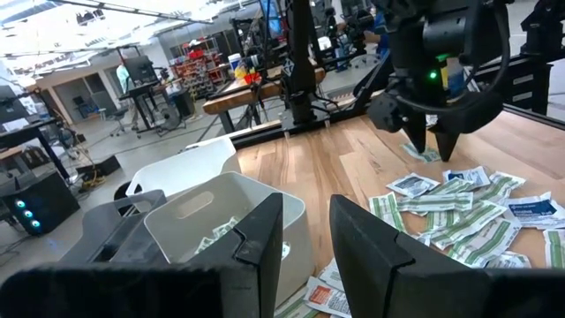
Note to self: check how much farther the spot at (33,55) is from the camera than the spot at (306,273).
About 12.1 feet
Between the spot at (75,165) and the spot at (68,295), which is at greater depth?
The spot at (75,165)
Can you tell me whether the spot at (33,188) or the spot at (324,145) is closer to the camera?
The spot at (324,145)
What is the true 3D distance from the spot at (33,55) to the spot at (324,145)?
About 16.9 feet
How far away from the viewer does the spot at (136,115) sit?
About 13.7 feet
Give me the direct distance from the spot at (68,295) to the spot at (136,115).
About 15.5 feet
